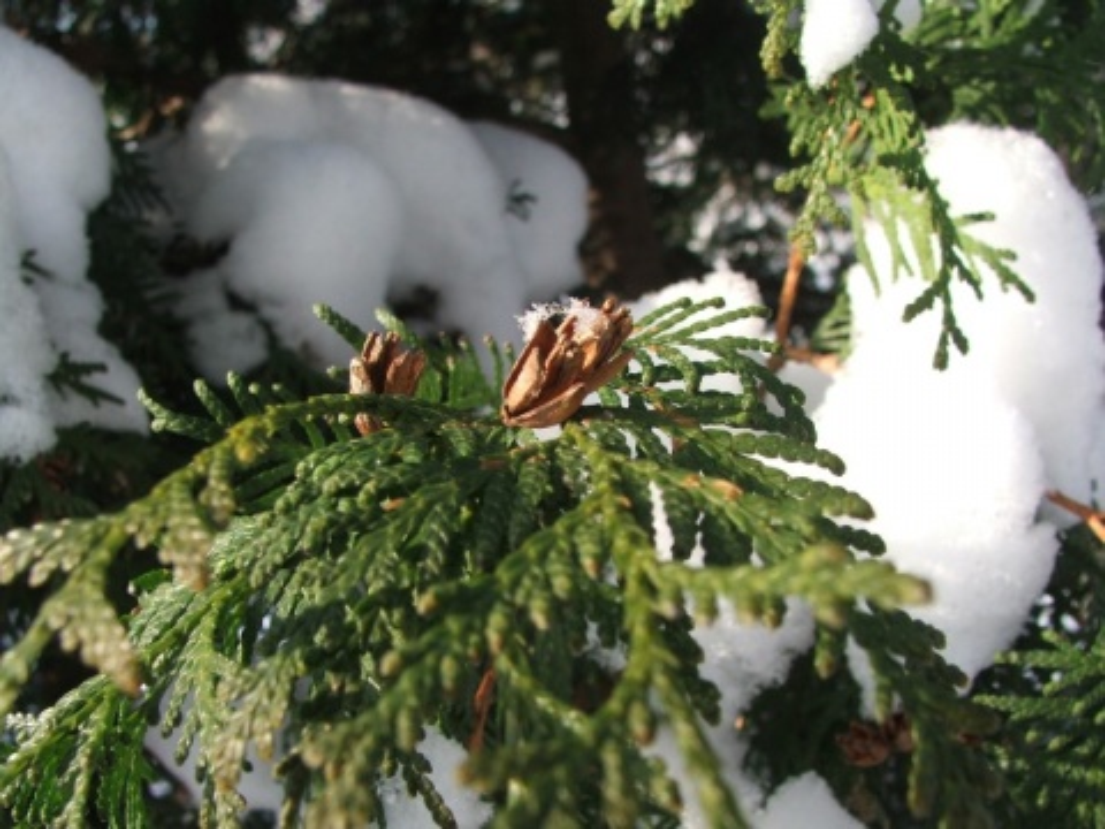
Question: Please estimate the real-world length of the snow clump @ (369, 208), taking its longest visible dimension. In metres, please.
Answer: 0.070 m

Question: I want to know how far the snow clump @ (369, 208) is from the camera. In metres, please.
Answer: 0.285 m

